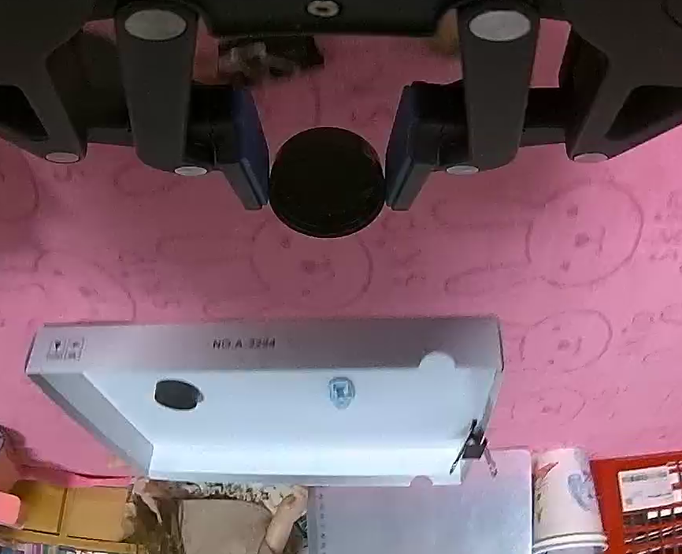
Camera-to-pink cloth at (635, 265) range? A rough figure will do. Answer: 29 cm from the camera.
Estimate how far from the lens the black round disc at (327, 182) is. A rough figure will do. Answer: It's roughly 15 cm from the lens.
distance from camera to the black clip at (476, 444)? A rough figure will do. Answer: Roughly 41 cm.
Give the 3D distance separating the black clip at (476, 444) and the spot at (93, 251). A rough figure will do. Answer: About 30 cm.
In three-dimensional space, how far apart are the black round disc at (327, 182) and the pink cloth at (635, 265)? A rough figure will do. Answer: approx 22 cm
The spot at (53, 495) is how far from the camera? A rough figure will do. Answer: I'd estimate 66 cm.
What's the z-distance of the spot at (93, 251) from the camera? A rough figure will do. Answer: 30 cm from the camera.
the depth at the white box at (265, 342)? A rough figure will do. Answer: About 34 cm from the camera.
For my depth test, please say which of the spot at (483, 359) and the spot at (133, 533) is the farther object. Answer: The spot at (133, 533) lies farther out.
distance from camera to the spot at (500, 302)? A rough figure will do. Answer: It's roughly 32 cm from the lens.
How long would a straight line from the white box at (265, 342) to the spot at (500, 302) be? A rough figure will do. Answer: Around 14 cm.
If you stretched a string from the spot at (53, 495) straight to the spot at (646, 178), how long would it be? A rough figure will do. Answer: They're about 73 cm apart.
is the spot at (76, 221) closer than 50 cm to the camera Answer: yes
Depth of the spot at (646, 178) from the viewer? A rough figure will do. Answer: Looks like 24 cm.
